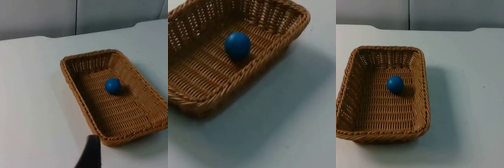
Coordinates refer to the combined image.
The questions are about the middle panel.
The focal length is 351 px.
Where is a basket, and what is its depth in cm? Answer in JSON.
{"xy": [211, 43], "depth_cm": 63.1}
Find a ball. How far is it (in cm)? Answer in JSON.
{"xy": [237, 45], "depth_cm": 57.3}
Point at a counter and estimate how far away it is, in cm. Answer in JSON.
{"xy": [320, 141], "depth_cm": 50.3}
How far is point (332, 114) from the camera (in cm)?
53.8
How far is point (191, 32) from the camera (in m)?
0.63
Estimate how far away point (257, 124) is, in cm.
52.2
